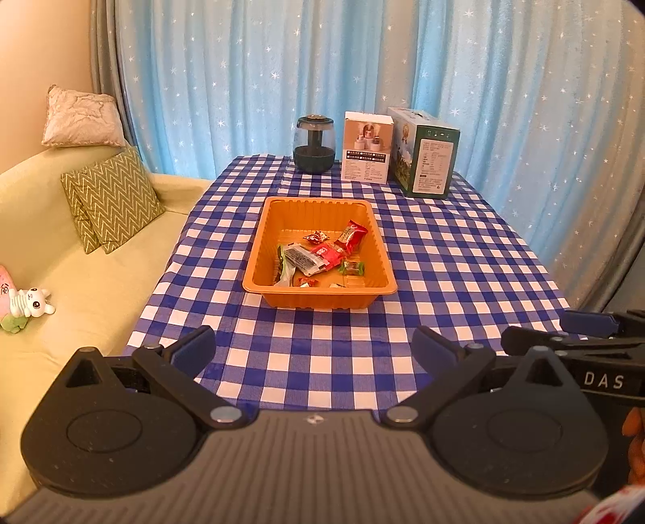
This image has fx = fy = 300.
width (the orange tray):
21 cm
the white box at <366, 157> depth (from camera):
80 cm
